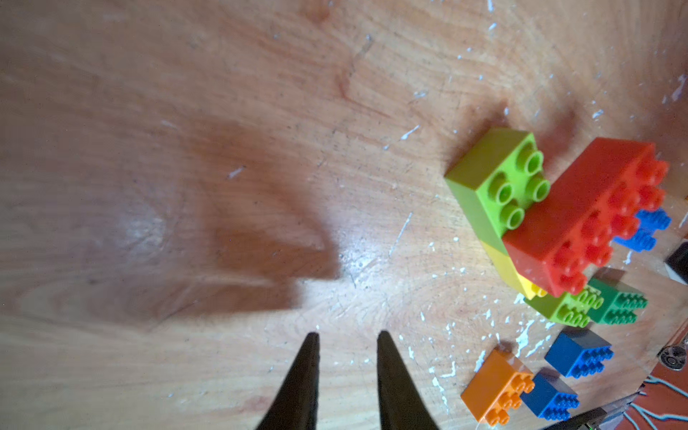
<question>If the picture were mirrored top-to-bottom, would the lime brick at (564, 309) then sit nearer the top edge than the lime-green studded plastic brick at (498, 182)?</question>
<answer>yes</answer>
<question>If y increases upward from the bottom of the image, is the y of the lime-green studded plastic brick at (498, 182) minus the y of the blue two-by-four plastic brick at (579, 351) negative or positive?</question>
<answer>positive</answer>
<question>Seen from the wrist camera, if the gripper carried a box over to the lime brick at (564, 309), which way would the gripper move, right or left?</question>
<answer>right</answer>
